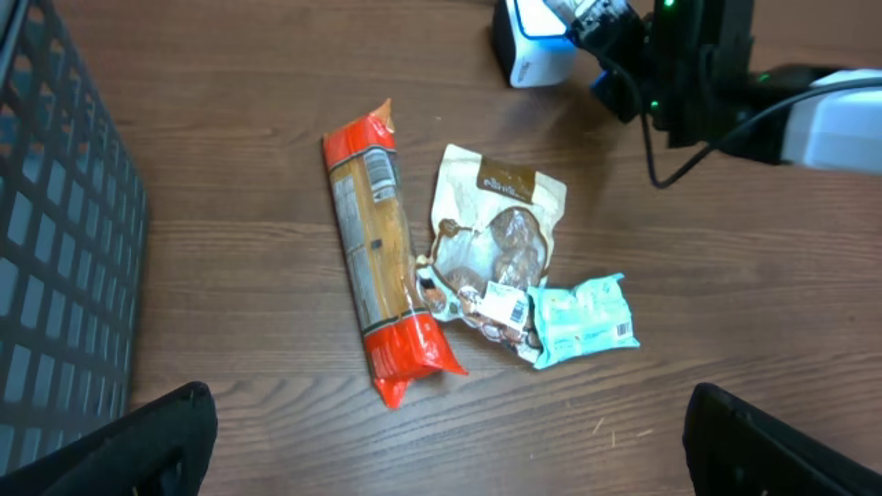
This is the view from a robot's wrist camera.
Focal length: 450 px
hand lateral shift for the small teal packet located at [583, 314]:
Right 0.144m
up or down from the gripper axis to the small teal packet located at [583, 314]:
Down
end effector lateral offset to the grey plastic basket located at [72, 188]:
Left 0.224m
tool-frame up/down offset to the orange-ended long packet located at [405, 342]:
Down 0.172m
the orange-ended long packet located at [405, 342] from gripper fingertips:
0.299m
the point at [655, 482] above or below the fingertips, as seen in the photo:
Below
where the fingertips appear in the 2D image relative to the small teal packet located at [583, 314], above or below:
Below
